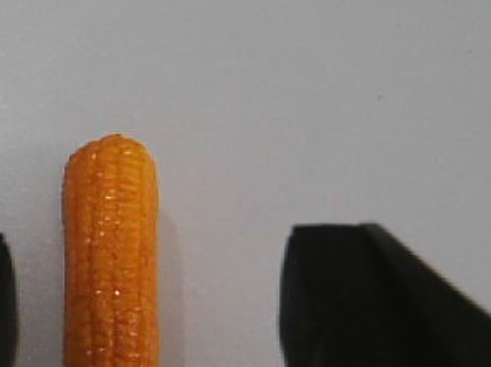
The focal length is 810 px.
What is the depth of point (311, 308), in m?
0.099
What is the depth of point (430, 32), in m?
0.458
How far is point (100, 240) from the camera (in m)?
0.341
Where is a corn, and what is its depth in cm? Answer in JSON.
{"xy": [109, 177], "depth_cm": 35.7}
